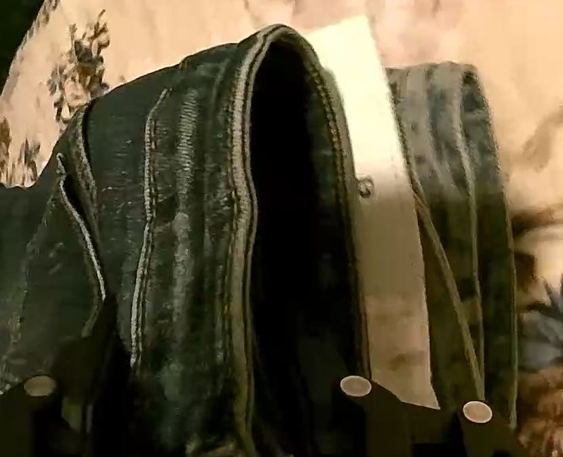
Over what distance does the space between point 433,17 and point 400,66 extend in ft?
0.15

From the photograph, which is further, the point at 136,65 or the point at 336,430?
the point at 136,65

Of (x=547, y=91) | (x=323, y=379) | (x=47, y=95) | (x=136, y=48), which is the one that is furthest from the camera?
(x=47, y=95)

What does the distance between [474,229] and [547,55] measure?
0.13 meters

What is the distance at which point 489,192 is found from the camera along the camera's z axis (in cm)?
23.5

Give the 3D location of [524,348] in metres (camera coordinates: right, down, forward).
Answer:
(0.164, 0.080, 0.236)

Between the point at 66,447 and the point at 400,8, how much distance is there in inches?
13.10

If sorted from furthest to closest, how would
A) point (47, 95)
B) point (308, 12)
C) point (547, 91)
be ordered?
1. point (47, 95)
2. point (308, 12)
3. point (547, 91)

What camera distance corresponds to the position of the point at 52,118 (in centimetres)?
66.6

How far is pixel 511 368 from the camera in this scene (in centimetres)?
22.5

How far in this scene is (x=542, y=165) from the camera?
23.3cm

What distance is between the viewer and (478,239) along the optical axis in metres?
0.24

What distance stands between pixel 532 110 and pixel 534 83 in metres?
0.02

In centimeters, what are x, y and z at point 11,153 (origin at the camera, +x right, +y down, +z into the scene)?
(-63.2, -17.3, 83.1)

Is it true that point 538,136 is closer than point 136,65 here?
Yes

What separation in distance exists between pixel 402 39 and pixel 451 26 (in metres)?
0.04

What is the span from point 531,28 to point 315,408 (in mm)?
280

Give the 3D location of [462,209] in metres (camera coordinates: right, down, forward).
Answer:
(0.111, -0.009, 0.237)

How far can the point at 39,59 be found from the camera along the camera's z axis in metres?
0.73

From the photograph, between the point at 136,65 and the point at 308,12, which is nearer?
the point at 308,12

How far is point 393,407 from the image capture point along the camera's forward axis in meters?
0.07

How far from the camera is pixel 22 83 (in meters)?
0.80

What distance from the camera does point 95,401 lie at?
0.234ft
